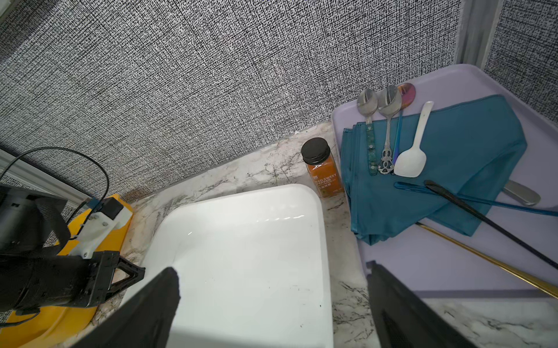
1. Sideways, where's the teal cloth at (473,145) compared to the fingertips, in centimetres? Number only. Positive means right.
29.9
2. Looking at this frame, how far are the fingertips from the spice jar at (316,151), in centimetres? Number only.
23.1
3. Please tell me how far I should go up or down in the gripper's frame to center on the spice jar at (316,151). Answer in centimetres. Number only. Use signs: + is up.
-2.4
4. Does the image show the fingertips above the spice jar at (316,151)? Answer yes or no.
no
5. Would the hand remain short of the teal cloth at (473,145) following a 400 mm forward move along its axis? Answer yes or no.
no
